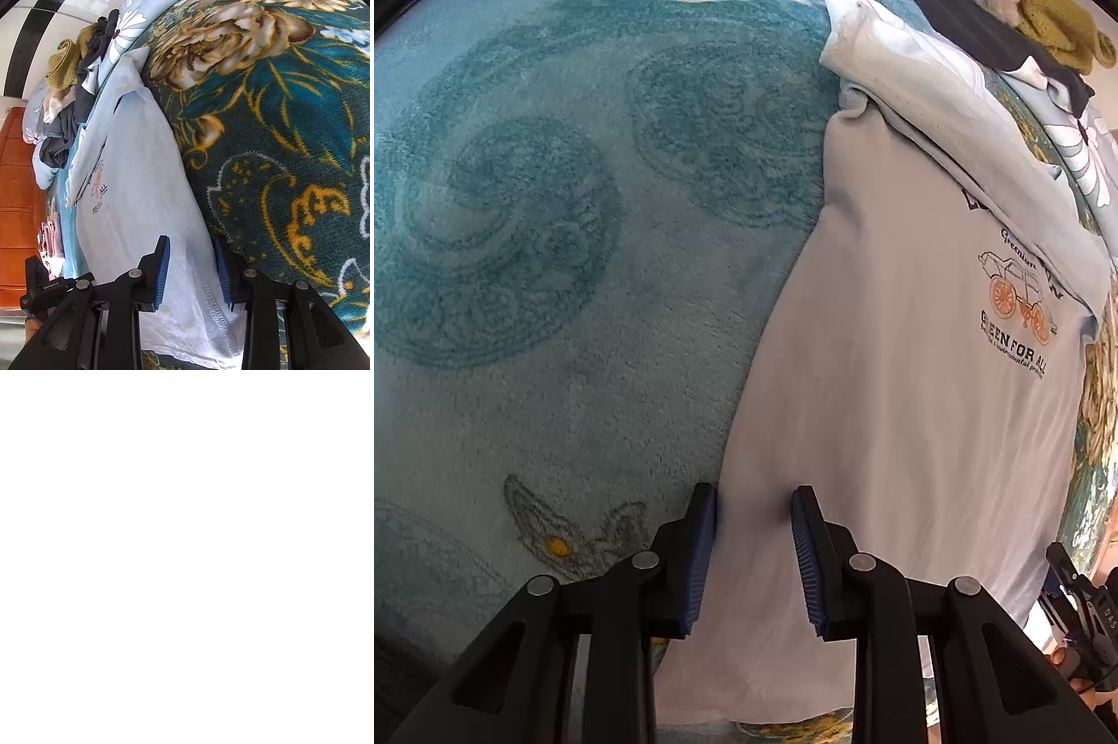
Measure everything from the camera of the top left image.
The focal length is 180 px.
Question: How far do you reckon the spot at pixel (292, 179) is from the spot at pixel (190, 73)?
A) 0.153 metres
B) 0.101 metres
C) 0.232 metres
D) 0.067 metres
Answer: A

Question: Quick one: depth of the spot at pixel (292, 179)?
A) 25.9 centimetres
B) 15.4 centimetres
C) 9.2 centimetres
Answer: C

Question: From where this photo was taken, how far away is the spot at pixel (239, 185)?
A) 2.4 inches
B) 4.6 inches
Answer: B

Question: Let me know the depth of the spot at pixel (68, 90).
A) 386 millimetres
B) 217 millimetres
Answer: A

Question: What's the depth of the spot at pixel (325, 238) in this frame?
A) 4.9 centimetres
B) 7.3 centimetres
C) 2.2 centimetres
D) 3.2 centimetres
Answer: B

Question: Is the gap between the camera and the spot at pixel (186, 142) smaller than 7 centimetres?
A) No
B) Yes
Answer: A

